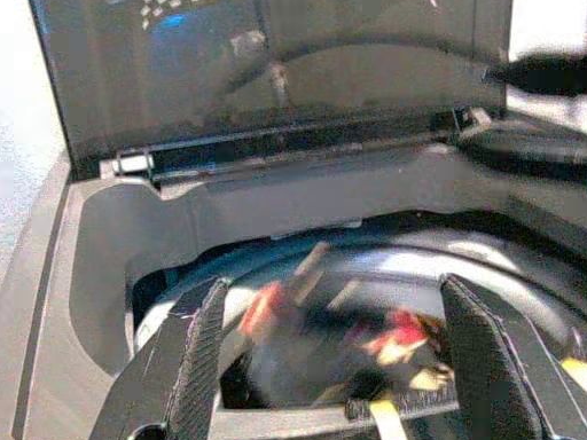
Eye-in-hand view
[INFO] pixel (193,47) camera distance: 0.405 meters
[INFO] pixel (365,8) camera range: 0.446 meters
[INFO] depth at pixel (414,69): 0.489 meters
